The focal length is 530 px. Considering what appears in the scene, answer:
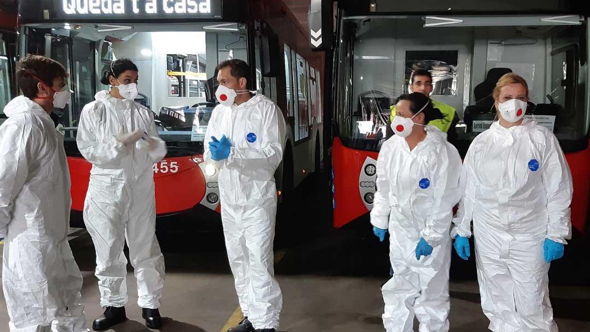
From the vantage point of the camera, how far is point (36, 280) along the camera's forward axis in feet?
10.0

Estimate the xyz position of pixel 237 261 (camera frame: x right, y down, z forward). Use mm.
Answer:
(-394, 658, 3668)

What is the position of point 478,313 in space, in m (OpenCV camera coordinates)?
(1.47, 1.18, 4.31)

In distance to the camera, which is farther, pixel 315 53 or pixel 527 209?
pixel 315 53

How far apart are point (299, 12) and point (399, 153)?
10895mm

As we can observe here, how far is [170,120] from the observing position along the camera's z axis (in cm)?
513

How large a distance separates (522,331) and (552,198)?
82cm

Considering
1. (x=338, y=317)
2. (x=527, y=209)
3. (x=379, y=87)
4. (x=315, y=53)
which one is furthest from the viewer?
(x=315, y=53)

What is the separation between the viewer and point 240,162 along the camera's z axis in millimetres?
3404

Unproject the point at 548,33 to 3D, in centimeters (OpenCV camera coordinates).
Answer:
(226, -119, 477)

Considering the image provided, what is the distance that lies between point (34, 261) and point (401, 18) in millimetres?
3483

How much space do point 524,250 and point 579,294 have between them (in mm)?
2155

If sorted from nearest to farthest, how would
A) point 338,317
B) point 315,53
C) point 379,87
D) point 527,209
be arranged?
point 527,209
point 338,317
point 379,87
point 315,53

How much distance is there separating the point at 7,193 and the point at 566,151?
14.0 ft

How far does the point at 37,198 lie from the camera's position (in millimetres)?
3055

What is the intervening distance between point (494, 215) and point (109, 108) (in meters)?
2.71

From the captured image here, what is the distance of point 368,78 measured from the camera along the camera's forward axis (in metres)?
4.97

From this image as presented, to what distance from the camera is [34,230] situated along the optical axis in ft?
9.98

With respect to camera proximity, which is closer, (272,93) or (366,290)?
(366,290)

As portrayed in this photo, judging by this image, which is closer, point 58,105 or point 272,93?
point 58,105

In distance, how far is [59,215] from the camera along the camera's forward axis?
3.21m

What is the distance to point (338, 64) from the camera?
4845 mm

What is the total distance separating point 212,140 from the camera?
3.53 m
